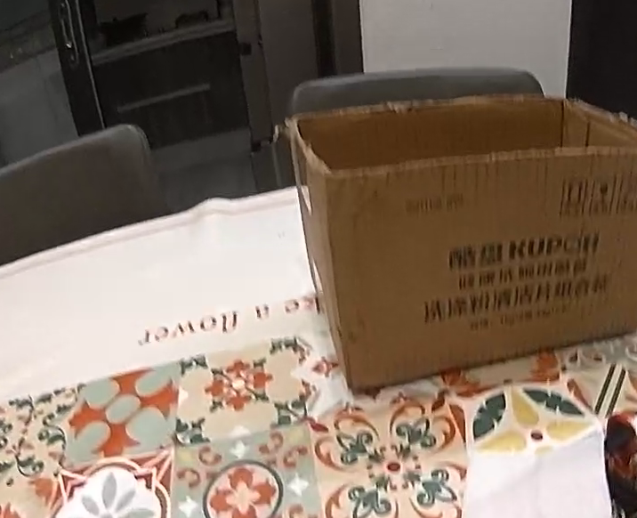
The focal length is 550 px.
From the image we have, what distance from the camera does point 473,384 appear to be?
34.5 cm

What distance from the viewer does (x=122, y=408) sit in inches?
14.89

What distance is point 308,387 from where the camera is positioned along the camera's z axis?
0.367 metres

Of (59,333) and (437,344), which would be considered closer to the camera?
(437,344)

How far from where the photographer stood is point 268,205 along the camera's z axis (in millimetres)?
648

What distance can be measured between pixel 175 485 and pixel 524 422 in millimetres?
222

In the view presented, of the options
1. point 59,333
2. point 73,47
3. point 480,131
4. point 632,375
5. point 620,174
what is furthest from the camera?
point 73,47

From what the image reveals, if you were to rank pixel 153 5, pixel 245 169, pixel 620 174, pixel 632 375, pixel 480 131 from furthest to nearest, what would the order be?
1. pixel 153 5
2. pixel 245 169
3. pixel 480 131
4. pixel 632 375
5. pixel 620 174

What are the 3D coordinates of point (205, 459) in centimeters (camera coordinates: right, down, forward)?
(-7.4, 12.2, 32.4)

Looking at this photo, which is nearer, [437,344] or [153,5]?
[437,344]

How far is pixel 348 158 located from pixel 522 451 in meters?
0.249

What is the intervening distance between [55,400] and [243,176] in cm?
249.4

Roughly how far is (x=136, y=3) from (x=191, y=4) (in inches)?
14.76

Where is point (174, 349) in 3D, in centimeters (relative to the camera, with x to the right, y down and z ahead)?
(-11.7, 6.8, 43.0)

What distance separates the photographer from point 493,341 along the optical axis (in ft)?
1.128

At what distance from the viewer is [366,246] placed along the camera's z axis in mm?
297

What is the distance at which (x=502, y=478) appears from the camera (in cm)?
27.1

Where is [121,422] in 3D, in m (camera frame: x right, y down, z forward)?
(-0.145, 0.108, 0.365)

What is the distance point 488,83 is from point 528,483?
619 mm

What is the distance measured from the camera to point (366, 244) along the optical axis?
11.62 inches

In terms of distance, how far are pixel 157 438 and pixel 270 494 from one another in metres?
0.098

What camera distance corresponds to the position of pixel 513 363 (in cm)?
35.7

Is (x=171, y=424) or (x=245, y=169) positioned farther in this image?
(x=245, y=169)
